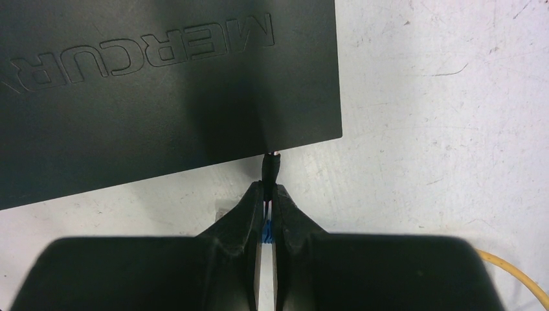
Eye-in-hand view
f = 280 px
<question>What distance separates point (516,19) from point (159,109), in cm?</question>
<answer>Approx. 17.7 centimetres.</answer>
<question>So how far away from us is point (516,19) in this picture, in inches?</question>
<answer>Approx. 5.5 inches.</answer>
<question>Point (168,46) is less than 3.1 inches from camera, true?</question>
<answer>No.</answer>
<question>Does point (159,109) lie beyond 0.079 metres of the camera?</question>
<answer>Yes.</answer>
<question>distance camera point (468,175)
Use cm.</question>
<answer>Approx. 17.8 centimetres.</answer>
